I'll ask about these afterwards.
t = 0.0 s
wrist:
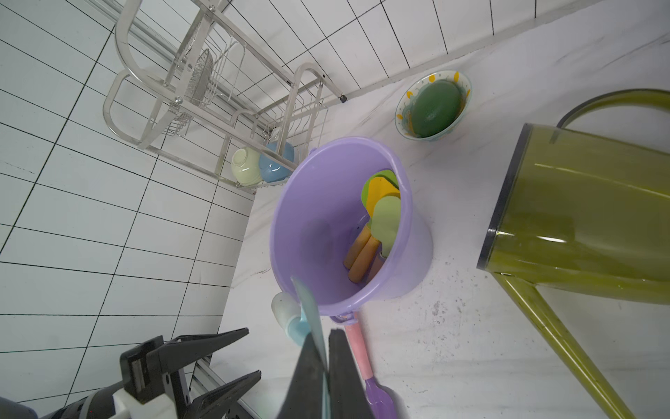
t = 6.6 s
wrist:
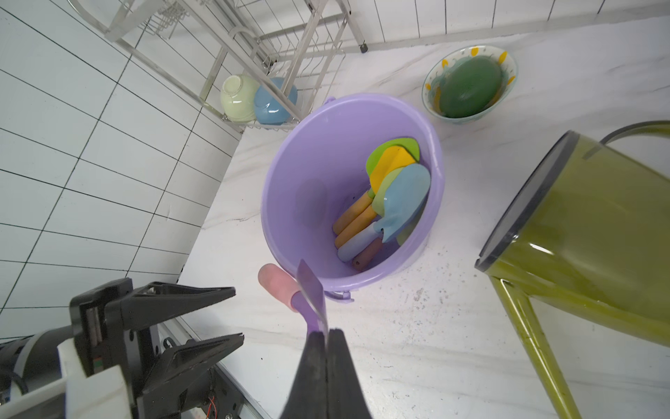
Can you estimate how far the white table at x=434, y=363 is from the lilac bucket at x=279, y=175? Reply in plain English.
Around 31.3 centimeters, point to point.
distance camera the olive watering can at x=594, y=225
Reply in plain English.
It's about 20.5 centimeters away.
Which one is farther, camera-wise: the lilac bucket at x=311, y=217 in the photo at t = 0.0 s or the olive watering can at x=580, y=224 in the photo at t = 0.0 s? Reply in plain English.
That would be the lilac bucket.
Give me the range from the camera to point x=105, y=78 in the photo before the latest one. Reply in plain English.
It's about 52.1 centimeters away.
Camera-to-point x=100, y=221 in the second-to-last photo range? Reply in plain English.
About 51.4 centimeters from the camera.
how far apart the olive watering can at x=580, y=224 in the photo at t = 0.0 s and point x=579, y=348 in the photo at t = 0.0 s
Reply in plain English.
Around 10.8 centimeters.
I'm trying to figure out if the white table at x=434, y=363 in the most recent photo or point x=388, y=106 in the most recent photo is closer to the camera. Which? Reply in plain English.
It looks like point x=388, y=106 in the most recent photo is nearer.
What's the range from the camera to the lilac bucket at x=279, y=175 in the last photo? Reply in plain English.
Maybe 31.2 centimeters.
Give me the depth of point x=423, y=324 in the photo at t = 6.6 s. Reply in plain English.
Roughly 33.1 centimeters from the viewpoint.
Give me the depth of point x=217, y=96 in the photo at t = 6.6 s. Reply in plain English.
62.6 centimeters.
